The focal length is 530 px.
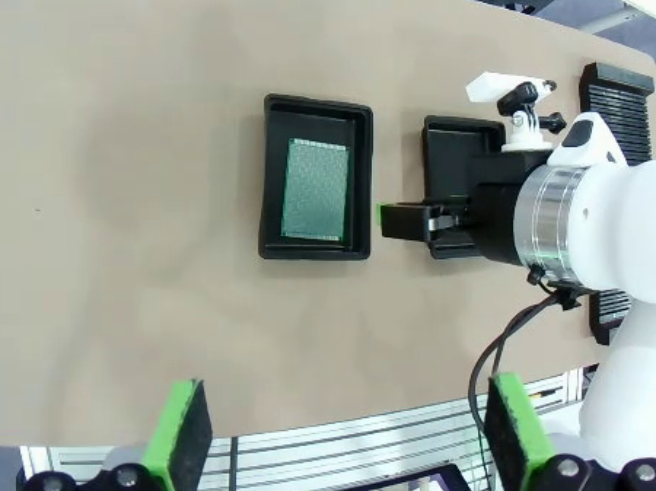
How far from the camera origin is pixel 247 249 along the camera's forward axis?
61.2cm

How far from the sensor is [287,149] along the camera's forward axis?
62.5cm

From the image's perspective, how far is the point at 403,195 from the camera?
26.99 inches

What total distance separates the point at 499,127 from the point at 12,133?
63.5 cm

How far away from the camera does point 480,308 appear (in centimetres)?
73.5

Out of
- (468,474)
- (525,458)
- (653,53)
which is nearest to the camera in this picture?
(525,458)

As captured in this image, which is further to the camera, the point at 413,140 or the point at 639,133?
the point at 639,133

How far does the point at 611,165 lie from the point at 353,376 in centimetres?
44.6

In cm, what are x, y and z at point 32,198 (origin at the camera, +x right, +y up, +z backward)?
(-32.9, 4.9, -51.9)

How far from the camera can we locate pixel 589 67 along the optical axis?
0.782 metres

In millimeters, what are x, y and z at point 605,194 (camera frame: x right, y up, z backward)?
(172, 31, -293)

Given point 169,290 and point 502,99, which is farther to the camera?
point 169,290

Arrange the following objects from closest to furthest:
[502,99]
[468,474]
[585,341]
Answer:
1. [502,99]
2. [585,341]
3. [468,474]

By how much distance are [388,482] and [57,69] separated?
798mm

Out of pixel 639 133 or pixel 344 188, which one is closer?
pixel 344 188

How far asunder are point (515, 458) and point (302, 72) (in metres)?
0.588

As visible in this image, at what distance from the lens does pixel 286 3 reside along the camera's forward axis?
0.619 meters

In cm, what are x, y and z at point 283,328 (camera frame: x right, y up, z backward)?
(-5.4, -10.1, -63.0)

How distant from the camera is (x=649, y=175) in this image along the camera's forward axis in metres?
0.270

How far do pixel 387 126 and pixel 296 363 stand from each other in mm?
326

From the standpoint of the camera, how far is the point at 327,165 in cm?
64.4

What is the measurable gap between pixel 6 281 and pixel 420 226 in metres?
0.448

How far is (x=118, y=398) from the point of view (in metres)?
0.559
